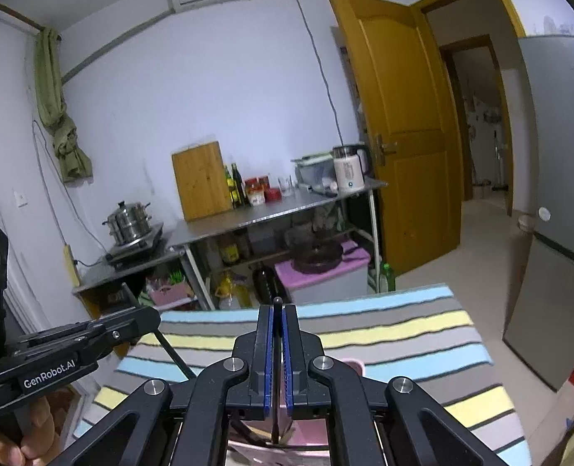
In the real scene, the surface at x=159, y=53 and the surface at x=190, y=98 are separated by 0.44m, point to point.
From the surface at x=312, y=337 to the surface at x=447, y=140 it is 1.95m.
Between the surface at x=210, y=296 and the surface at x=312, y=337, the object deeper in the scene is the surface at x=210, y=296.
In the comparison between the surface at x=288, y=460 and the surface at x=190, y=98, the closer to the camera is the surface at x=288, y=460.
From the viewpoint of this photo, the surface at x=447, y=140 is 1.50m away.
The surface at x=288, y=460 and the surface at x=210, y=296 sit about 1.22m from each other.
